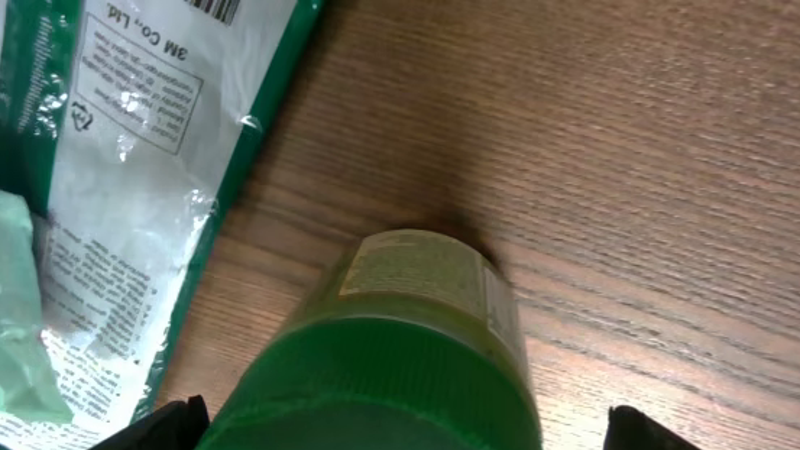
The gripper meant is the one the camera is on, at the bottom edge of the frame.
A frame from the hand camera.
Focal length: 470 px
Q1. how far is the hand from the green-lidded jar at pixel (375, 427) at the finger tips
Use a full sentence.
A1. The distance separating the green-lidded jar at pixel (375, 427) from the fingertips is 30 millimeters.

